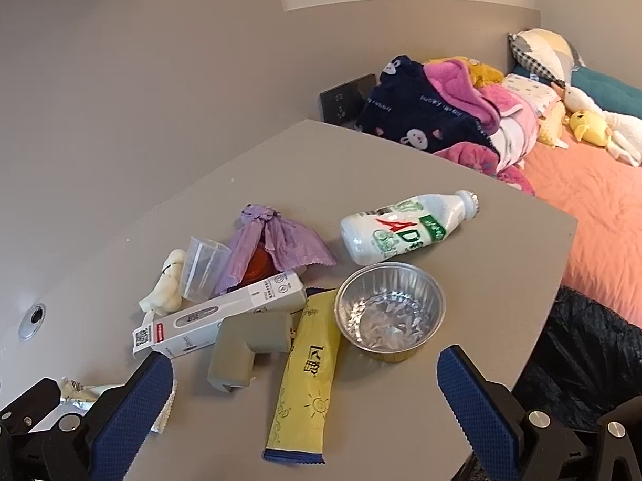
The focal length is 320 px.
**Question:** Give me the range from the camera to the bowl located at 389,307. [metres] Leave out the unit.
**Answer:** 0.268

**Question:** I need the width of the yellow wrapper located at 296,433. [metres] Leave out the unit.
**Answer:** 0.035

